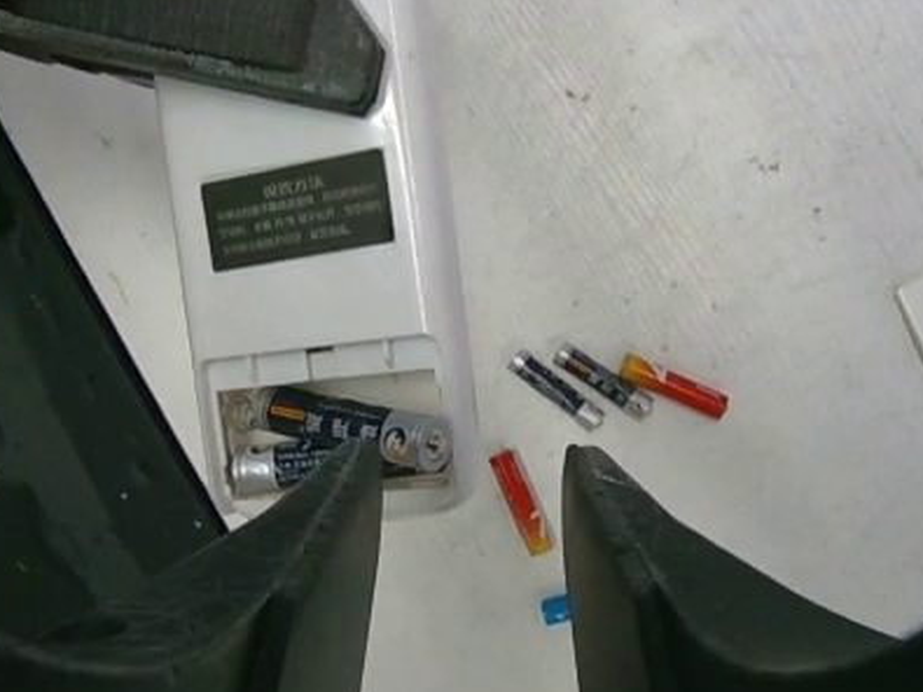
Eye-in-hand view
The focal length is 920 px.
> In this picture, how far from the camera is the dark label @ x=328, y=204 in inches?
Roughly 6.5 inches.
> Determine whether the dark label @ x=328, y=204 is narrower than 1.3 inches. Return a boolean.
True
